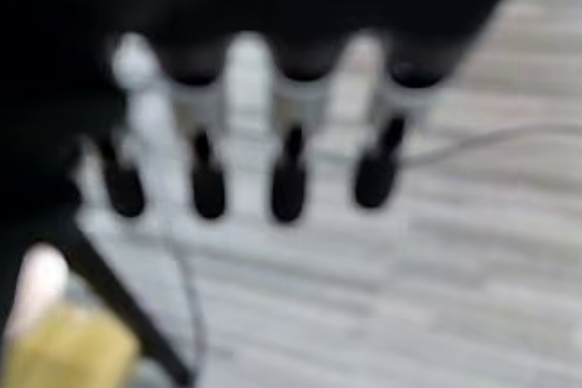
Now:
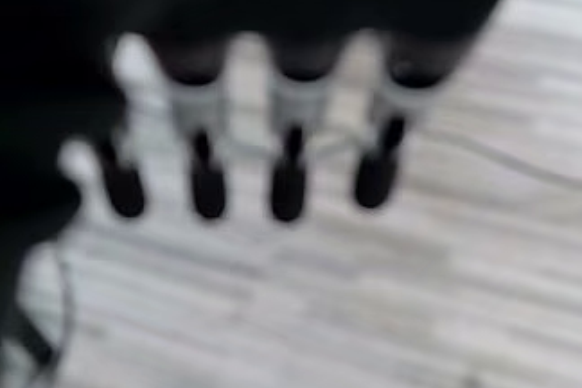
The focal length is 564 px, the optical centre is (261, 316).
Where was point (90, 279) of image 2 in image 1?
[217, 303]
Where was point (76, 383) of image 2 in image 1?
out of view
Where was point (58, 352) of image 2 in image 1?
[194, 375]
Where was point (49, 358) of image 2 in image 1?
[186, 380]
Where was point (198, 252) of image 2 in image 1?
[315, 269]
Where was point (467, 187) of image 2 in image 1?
out of view
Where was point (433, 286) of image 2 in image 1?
[571, 290]
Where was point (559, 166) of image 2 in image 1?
out of view
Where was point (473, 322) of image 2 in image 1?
out of view
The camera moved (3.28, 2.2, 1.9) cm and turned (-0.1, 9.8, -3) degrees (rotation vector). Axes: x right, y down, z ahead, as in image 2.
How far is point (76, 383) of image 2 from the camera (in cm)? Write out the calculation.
Same point in image 1: out of view, so can't triangulate
Estimated depth: about 65.6 cm
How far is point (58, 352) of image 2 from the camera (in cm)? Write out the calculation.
Same point in image 1: (194, 375)
Lens distortion: small
Corrected for the turn = (194, 375) rotated by (0.1, -9.8, 3) degrees = (90, 370)
Shift in x = 90 - 58 = 32 px
Pixels from centre = 90 - 261 = -171 px
Depth = (focal length * move right - pixels from centre * move ahead) / shift = (564 * 3.28 - (-171) * 1.9) / 32 = (1849.92 - (-324.9)) / 32 = 2174.82 / 32 = 68.0 cm
